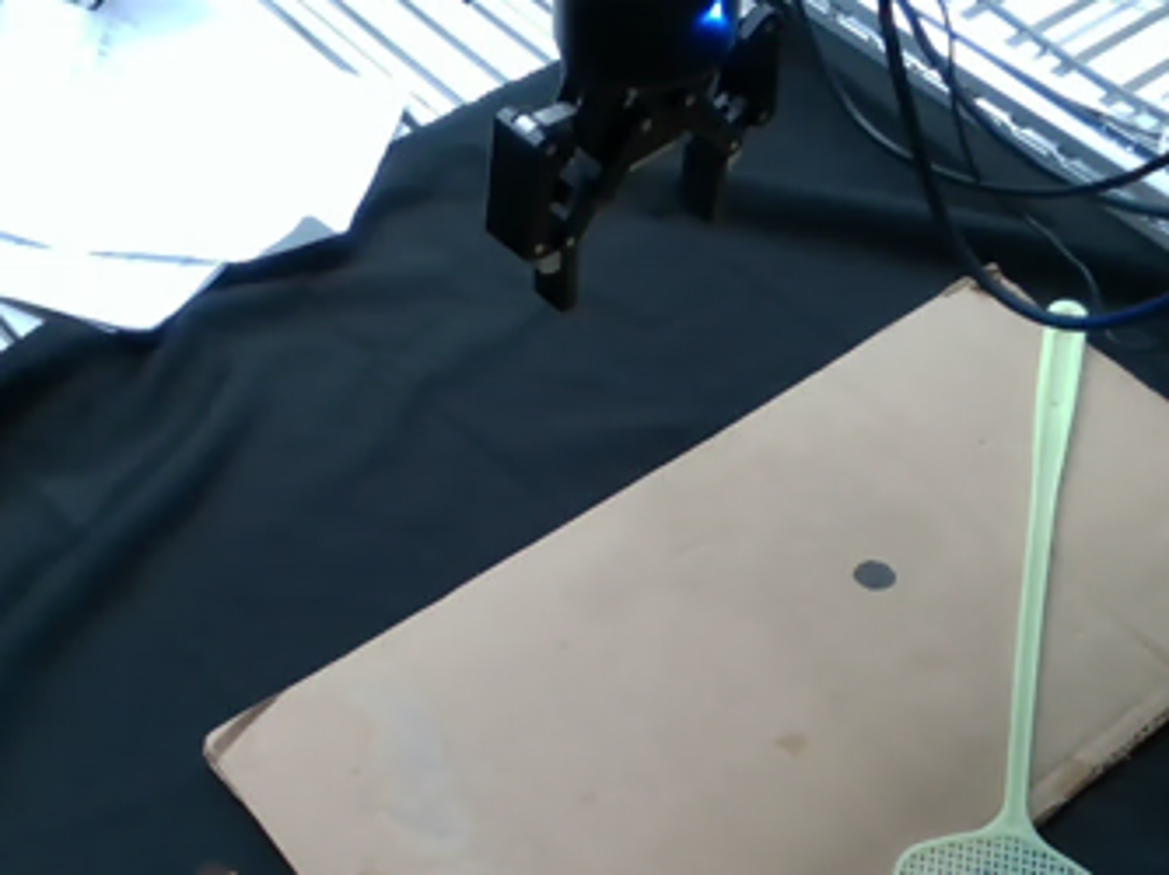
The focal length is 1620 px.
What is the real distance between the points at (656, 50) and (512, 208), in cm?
9.6
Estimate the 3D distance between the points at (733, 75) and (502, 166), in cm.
12.9
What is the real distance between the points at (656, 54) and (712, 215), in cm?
14.0
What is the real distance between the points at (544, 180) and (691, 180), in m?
0.123
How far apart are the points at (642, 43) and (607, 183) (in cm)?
7.0
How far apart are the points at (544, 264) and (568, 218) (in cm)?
2.9
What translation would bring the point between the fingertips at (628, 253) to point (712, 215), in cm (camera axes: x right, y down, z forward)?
3.9, -1.9, 0.7
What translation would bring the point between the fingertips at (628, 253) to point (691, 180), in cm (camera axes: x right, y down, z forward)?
3.0, -3.5, 0.6
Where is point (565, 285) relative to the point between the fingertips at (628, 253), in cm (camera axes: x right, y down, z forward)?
-2.9, 2.1, -3.6
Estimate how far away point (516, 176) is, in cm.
65.6
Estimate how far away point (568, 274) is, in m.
0.709
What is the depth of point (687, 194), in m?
0.763
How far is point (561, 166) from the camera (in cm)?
68.4
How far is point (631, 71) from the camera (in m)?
0.631
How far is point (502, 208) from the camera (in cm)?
68.0
